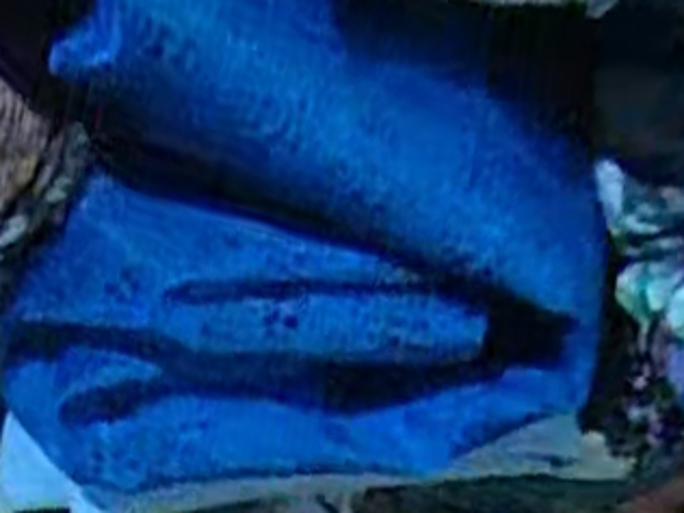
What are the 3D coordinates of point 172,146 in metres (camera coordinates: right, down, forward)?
(-0.076, -0.049, 0.647)

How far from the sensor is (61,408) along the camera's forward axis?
666 mm

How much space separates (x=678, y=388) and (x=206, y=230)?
205 mm

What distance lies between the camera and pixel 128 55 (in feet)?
1.920

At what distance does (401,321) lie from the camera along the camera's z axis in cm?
60.4

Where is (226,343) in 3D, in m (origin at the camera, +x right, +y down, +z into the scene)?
(-0.049, 0.036, 0.612)

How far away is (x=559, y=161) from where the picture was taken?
2.103 feet

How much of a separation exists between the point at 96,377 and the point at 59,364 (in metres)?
0.018

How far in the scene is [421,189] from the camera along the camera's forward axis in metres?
0.576

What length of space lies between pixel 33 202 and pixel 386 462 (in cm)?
21.3

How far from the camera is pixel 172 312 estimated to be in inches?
23.87

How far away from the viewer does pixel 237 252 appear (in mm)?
615

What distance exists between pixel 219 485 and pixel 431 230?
0.539 feet

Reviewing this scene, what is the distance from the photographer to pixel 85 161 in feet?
2.318

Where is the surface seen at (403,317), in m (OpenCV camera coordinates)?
(0.025, 0.025, 0.603)

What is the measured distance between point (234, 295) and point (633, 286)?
165 mm

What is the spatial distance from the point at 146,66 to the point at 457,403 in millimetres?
192

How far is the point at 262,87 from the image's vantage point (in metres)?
0.569
